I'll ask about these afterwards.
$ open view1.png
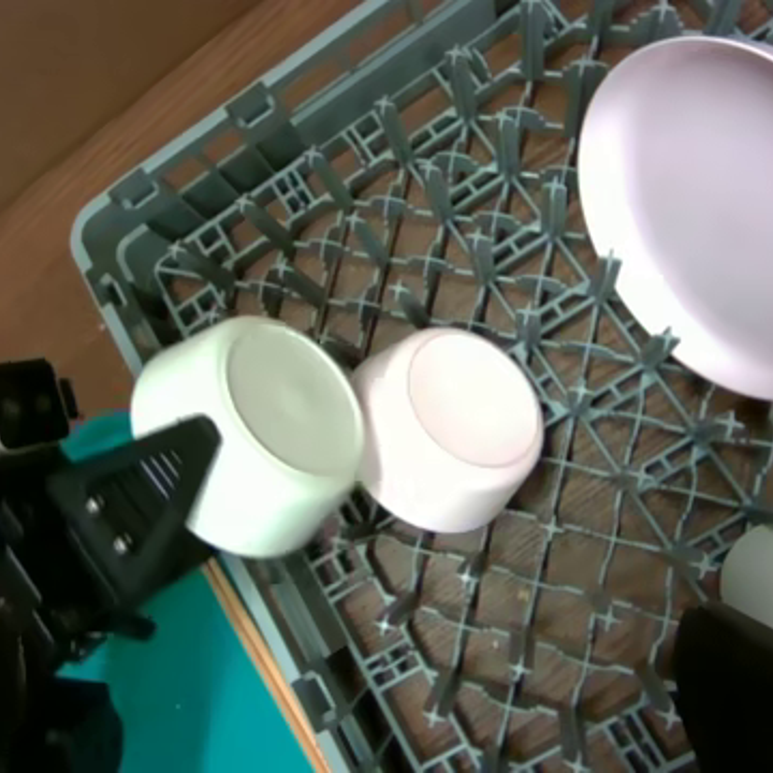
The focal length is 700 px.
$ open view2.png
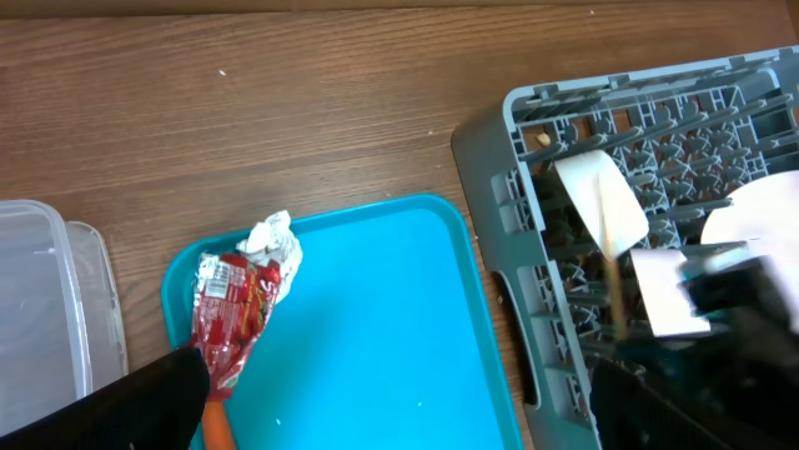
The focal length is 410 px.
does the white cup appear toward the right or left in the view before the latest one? left
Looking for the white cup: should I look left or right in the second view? right
